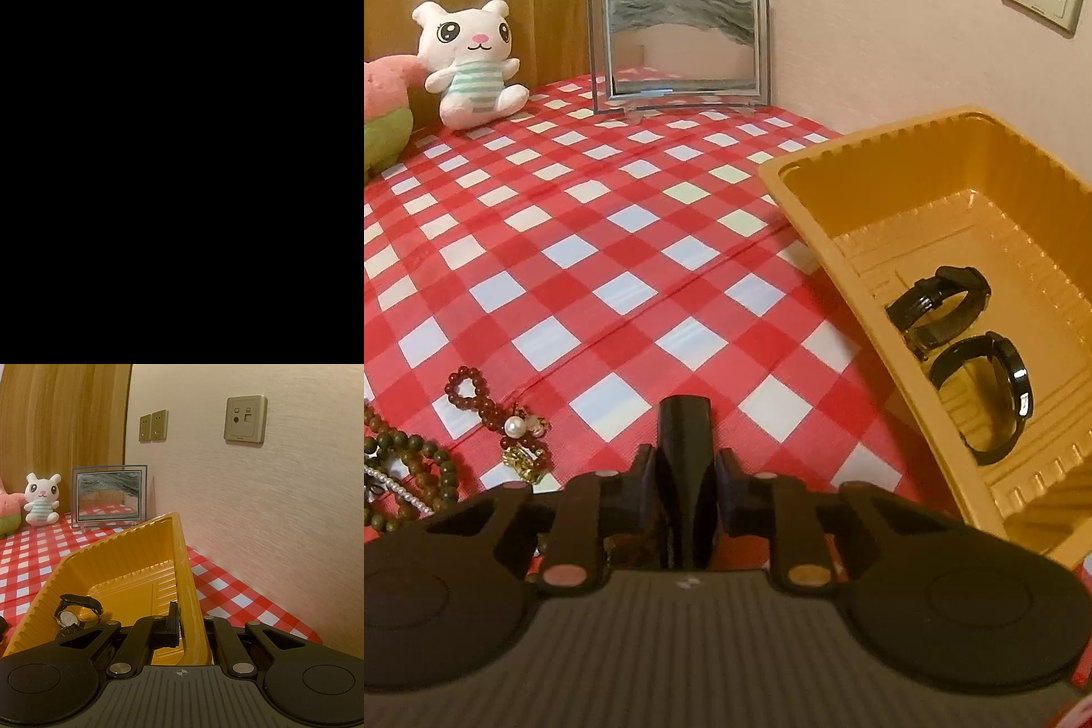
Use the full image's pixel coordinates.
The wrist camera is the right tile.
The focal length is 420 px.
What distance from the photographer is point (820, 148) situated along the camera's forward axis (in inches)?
9.31

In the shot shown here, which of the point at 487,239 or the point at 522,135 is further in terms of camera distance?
the point at 522,135

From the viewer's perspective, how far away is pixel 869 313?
0.17 m

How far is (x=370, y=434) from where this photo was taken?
0.478 ft

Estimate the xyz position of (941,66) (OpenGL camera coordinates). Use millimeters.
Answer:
(235, 308, -312)

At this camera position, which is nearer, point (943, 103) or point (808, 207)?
point (808, 207)

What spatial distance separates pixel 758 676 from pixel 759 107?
53.5 centimetres

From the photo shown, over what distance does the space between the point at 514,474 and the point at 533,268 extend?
0.433 feet

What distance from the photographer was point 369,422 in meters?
0.15

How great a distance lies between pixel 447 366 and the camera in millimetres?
178

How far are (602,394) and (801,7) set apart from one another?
50.3 centimetres

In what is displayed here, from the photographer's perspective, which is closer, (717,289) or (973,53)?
(717,289)

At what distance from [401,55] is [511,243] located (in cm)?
35.8

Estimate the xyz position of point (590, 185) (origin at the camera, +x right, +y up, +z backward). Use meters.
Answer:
(-0.106, 0.142, -0.294)

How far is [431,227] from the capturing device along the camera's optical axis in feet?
0.80

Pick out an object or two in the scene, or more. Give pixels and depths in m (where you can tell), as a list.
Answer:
- white bunny plush (470, 61): 0.293 m
- red-and-white checked cloth (586, 251): 0.243 m
- dark bead necklace (371, 445)
- yellow plastic tray (818, 186): 0.247 m
- pearl strand (395, 487)

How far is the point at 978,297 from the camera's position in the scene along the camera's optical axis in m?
0.20

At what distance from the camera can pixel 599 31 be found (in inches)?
12.15
